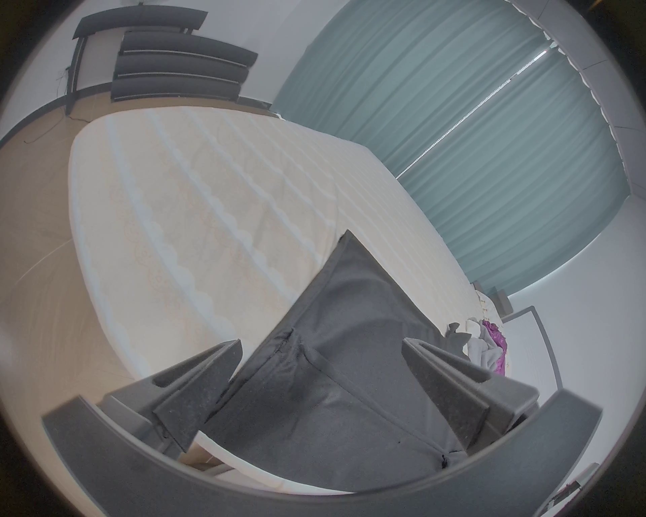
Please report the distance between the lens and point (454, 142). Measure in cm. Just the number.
103.8

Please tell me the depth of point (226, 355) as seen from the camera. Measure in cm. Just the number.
7.8

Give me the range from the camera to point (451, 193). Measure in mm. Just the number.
1241

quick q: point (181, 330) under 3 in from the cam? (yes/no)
No

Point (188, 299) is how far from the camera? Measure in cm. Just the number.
12.7

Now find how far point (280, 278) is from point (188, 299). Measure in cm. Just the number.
9.8

